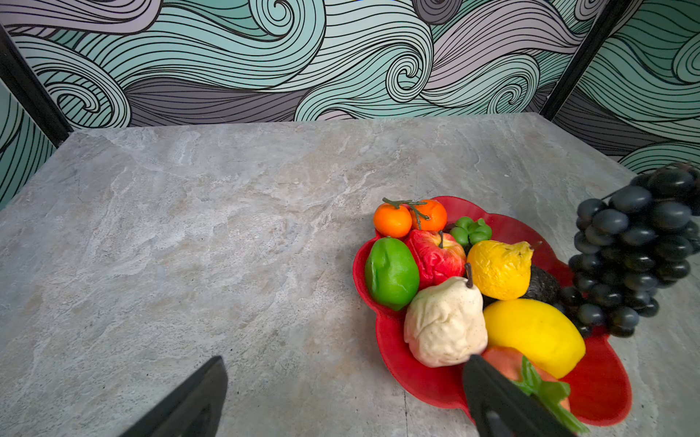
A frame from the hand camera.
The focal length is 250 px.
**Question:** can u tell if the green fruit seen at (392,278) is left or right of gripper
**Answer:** right

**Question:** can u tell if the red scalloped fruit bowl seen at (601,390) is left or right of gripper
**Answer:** right

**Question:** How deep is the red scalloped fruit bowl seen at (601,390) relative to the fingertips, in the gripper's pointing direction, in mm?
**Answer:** 60 millimetres

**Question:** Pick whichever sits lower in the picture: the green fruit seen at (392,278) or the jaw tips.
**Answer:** the jaw tips

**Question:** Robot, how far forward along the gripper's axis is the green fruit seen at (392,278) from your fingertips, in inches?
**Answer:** 4.7 inches

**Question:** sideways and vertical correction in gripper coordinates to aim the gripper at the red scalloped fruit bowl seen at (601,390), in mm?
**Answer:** right 215 millimetres / down 118 millimetres

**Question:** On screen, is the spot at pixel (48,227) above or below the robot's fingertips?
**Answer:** above

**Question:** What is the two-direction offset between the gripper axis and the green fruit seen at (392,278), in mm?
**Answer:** right 46 millimetres / down 56 millimetres

